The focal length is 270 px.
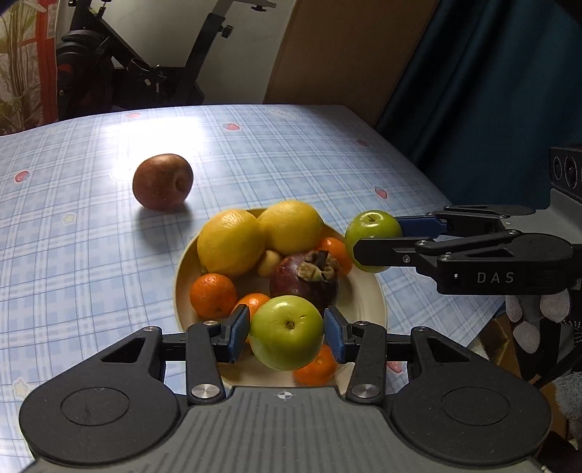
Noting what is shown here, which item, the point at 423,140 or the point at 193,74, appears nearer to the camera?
the point at 423,140

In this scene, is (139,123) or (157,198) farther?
(139,123)

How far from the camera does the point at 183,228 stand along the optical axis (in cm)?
25.5

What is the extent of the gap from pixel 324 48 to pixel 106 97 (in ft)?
2.75

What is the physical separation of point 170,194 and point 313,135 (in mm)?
308

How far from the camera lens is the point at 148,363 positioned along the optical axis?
0.222 feet

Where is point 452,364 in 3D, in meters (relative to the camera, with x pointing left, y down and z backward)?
(-0.049, 0.035, -0.064)

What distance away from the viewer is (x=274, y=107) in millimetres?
494

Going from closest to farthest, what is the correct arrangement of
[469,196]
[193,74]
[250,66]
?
[469,196], [193,74], [250,66]

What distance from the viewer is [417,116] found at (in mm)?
565

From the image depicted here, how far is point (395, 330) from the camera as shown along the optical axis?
0.25 m

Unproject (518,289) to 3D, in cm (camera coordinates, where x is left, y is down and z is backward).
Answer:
(-10.2, 1.9, -8.7)

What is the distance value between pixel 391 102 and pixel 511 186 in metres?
0.37

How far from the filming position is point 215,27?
2.080ft

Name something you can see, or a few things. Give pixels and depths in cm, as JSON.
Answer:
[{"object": "cream plate", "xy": [371, 291], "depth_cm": 24.5}, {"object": "dark purple fruit", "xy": [306, 280], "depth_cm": 18.6}, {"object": "dark blue curtain", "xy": [491, 91], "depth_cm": 37.0}, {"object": "green apple", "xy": [286, 335], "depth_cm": 12.4}, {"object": "red-brown apple", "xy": [163, 182], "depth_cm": 22.4}]

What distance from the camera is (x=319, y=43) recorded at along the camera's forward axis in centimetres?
48.1

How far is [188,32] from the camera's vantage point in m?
0.76

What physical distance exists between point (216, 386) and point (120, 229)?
0.23 meters
